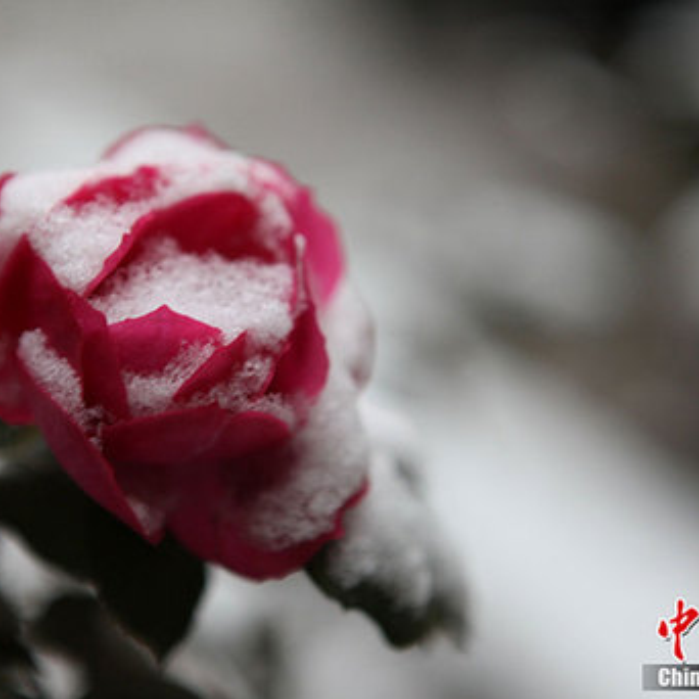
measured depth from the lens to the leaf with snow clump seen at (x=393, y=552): 0.175m
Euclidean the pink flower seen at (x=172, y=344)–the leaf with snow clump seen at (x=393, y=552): 0.046m
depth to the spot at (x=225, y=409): 0.157m
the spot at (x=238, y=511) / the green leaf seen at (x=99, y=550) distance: 0.024m
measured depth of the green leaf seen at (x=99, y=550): 0.179m
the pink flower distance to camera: 0.155m
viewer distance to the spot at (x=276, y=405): 0.163m
